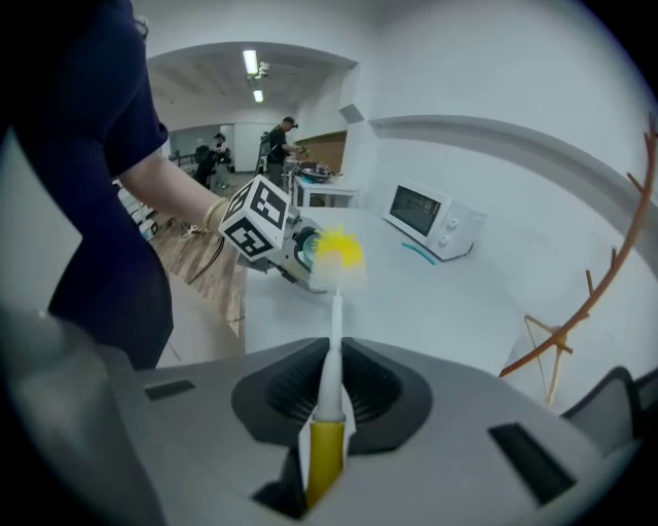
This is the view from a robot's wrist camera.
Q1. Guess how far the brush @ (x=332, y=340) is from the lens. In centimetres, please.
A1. 11 centimetres

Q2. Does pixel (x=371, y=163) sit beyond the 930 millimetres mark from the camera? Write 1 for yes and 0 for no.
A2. 1

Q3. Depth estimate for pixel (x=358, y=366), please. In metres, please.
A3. 0.08 metres

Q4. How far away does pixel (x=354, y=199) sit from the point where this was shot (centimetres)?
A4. 162 centimetres

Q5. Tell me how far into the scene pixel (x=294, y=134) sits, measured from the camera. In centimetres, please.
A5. 420 centimetres

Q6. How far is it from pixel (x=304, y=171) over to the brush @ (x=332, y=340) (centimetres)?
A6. 159 centimetres

